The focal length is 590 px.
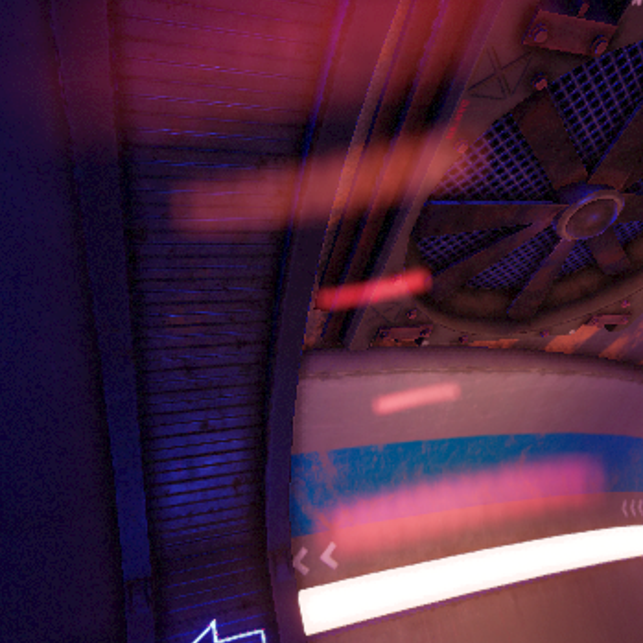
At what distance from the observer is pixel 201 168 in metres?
6.32

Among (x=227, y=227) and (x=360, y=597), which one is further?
(x=360, y=597)

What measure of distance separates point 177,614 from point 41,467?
3.01m

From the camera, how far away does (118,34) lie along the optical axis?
5.08 metres

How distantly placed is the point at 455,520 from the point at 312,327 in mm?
5260

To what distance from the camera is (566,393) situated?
11891 millimetres

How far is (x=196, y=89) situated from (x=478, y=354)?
7.03m

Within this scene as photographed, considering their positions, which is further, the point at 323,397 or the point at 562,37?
the point at 323,397

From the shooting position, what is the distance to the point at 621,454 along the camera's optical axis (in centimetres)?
1441

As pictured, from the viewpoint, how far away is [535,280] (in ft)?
27.8

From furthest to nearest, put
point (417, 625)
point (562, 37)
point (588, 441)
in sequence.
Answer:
point (588, 441), point (417, 625), point (562, 37)

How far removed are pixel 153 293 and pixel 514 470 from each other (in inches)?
340

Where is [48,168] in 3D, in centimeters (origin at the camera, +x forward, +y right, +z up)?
(661, -275, 155)

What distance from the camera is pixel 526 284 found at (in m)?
8.59

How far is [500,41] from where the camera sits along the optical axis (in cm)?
492

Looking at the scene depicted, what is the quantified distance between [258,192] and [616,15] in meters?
3.86

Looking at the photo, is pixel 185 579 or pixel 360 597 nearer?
pixel 185 579

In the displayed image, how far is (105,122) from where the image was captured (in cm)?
541

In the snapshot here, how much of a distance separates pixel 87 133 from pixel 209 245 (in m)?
1.95

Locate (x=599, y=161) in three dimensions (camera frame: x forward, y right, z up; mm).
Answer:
(6762, 3343, 1904)

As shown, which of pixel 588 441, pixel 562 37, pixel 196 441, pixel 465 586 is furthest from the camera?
pixel 588 441

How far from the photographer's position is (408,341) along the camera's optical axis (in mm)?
10120

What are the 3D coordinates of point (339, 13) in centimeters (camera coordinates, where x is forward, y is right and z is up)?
(500, 19, 251)
